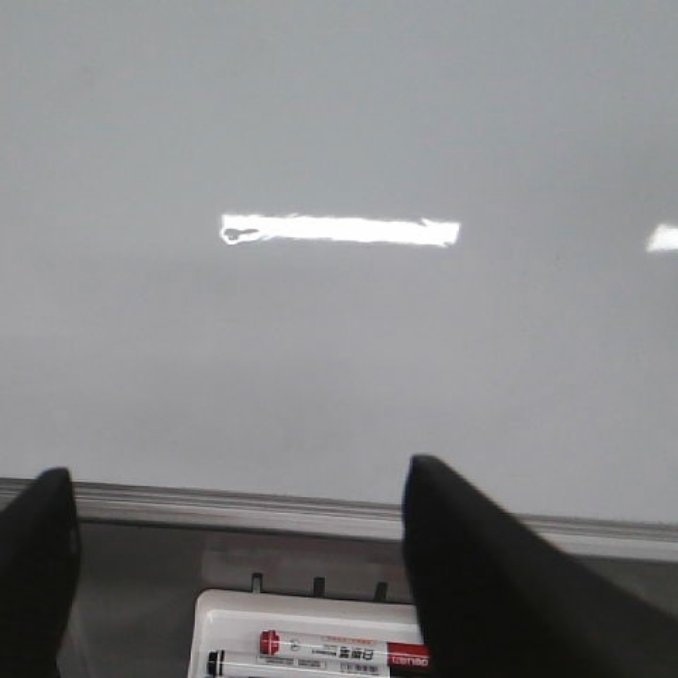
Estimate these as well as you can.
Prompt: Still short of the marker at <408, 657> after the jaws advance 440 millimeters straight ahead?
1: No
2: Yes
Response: 1

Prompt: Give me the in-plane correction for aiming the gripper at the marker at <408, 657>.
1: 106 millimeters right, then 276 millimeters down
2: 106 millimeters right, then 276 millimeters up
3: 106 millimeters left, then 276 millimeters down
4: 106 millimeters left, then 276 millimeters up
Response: 1

